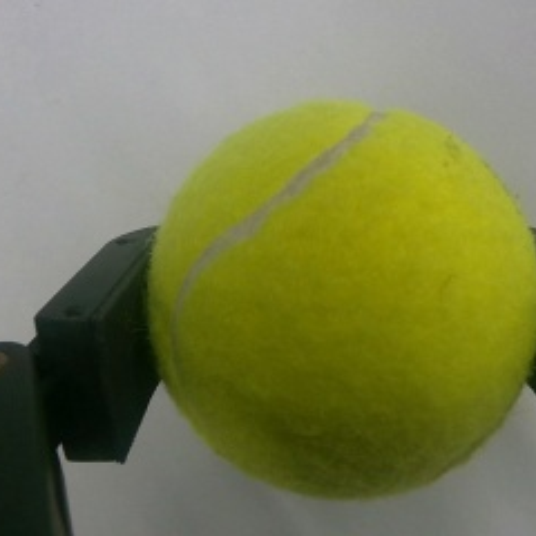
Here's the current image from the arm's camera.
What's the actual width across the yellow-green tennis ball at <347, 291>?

around 6.3 centimeters

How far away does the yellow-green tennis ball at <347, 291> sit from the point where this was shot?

around 6.6 centimeters

